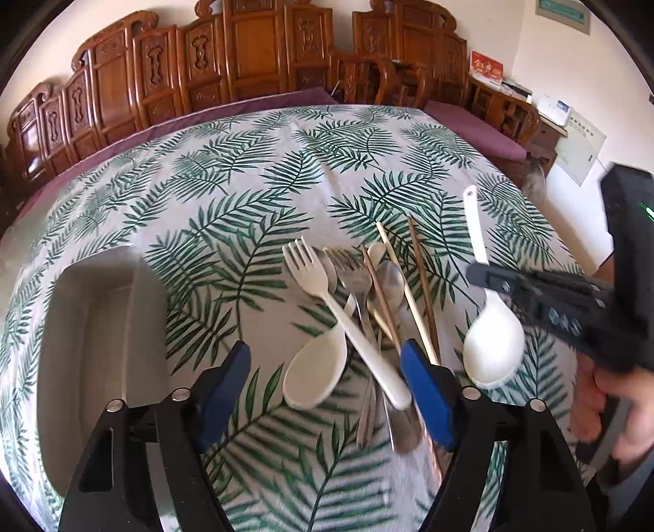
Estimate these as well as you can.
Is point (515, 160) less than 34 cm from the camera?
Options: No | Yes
No
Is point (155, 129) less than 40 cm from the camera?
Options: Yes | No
No
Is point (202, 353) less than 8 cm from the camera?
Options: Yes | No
No
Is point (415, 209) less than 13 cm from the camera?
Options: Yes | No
No
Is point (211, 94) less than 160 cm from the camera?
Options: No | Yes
Yes
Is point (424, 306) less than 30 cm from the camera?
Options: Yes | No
Yes
